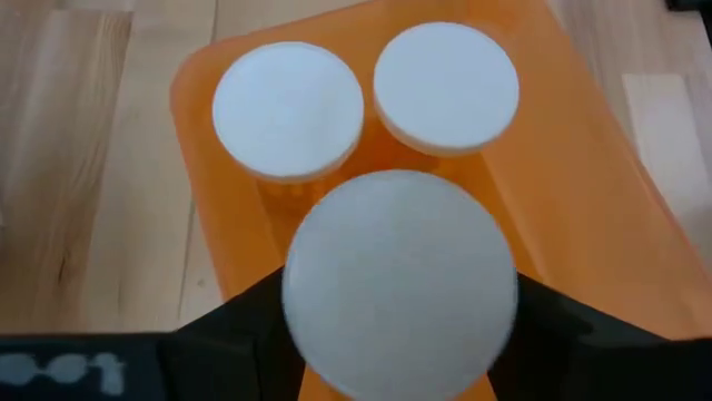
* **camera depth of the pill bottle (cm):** 6.9
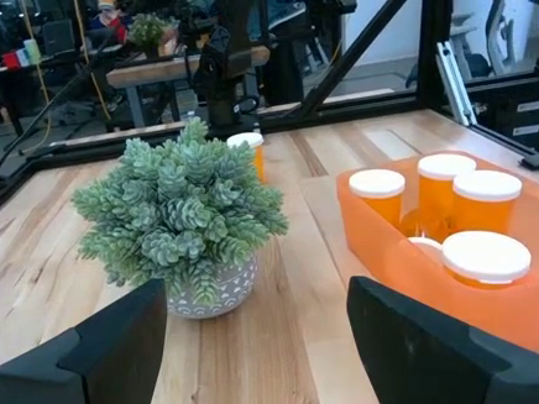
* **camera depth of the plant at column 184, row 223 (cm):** 25.5
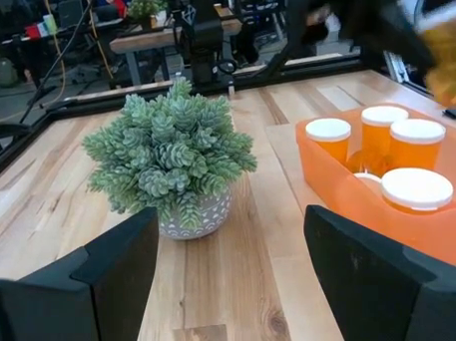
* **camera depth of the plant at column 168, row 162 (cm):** 25.6
